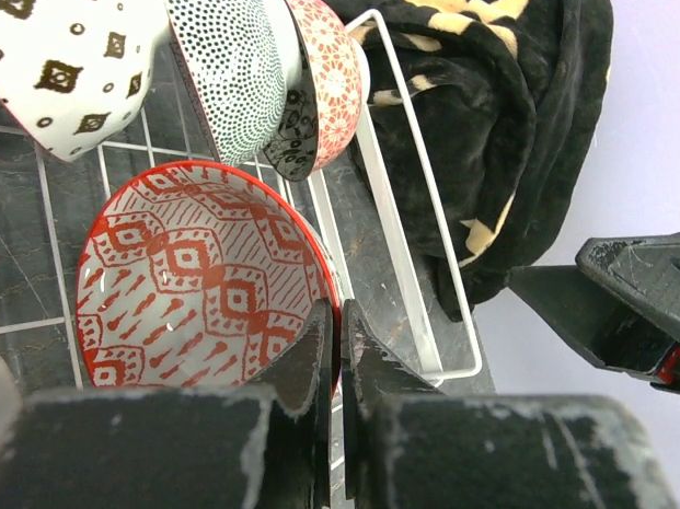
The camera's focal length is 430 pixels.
Q1. For this image, determine the depth of point 151,129. A rough figure will do.
A1. Maybe 29 centimetres.

Q2. Compare the depth of point 153,408 and point 292,18. Which is farther?
A2. Point 292,18 is farther.

Q3. How far into the scene is the red-patterned bowl at 196,272, counting from the camera? A rough figure will do.
A3. Roughly 20 centimetres from the viewpoint.

Q4. How far away does point 647,413 sit from the point where this was shot? A rough figure will do.
A4. 55 centimetres.

Q5. In terms of distance to the camera, which is greater: point 407,289 or point 496,50?
A5. It would be point 496,50.

Q6. Estimate how far from the lens point 546,233 is. A rough figure will do.
A6. I'd say 48 centimetres.

Q7. How far does the red-patterned bowl at 196,272 sit from point 546,233? A rough figure will do.
A7. It's about 42 centimetres.

